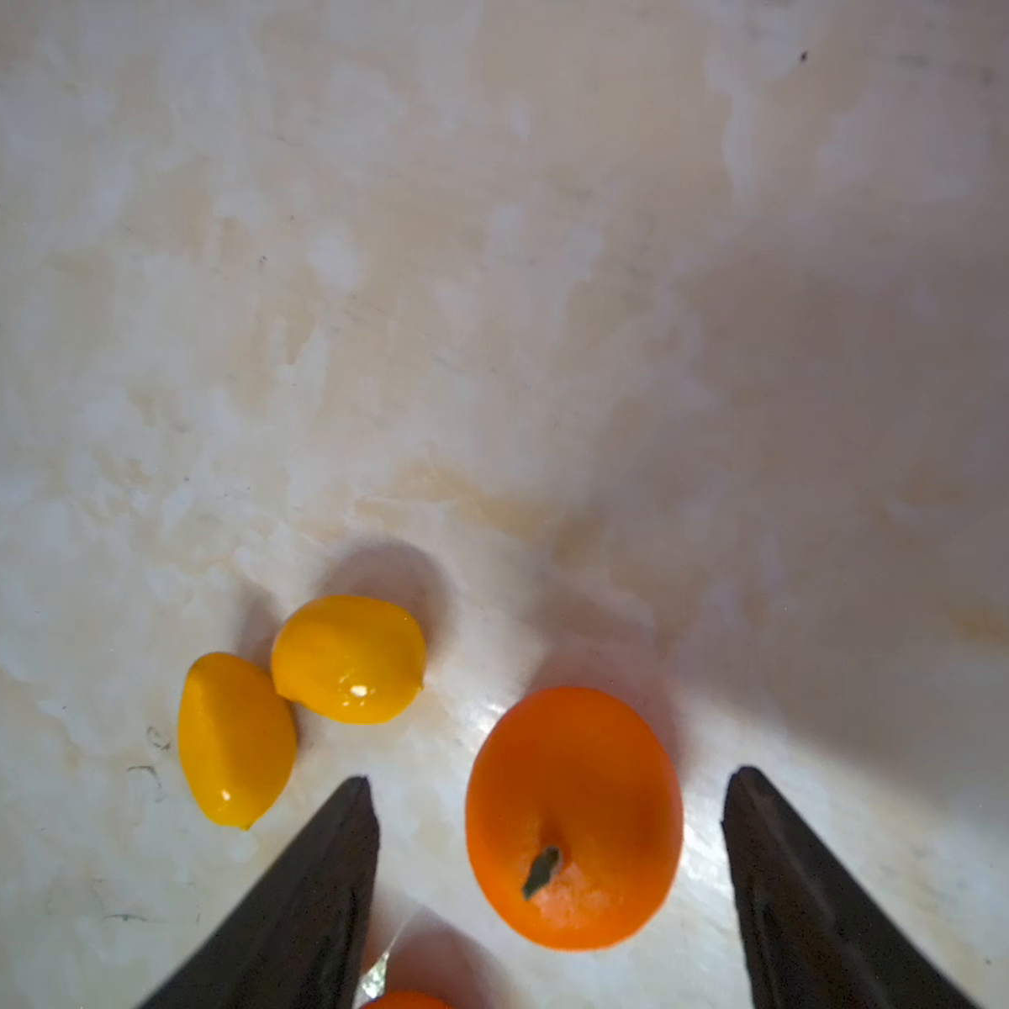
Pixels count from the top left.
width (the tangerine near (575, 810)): 41 mm
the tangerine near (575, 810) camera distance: 102 mm
